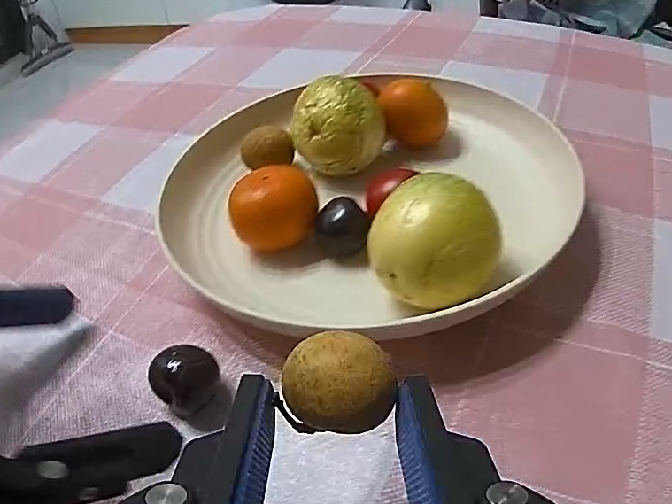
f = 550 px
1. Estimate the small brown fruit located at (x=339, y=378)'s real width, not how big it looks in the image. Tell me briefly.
I'd put it at 25 mm.
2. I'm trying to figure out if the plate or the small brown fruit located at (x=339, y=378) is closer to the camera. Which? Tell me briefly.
Closer: the small brown fruit
